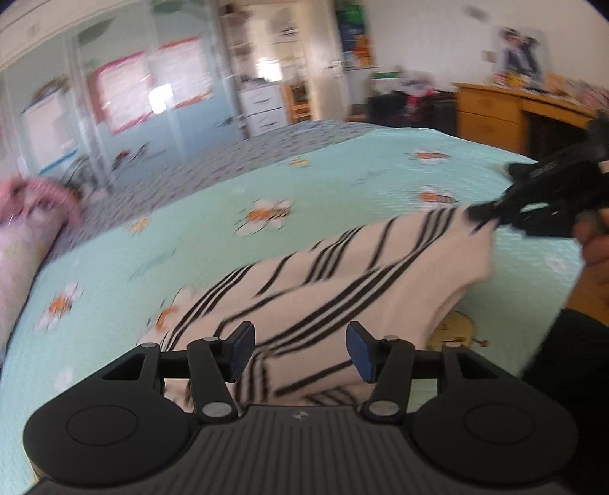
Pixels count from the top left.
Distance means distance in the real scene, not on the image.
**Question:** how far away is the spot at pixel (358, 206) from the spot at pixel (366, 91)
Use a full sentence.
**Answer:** The spot at pixel (358, 206) lies at a distance from the spot at pixel (366, 91) of about 248.4 cm.

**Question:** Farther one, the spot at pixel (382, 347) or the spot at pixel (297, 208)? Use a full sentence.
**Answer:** Depth comparison of the spot at pixel (382, 347) and the spot at pixel (297, 208): the farther is the spot at pixel (297, 208).

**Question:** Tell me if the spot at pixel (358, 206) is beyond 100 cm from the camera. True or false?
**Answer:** false

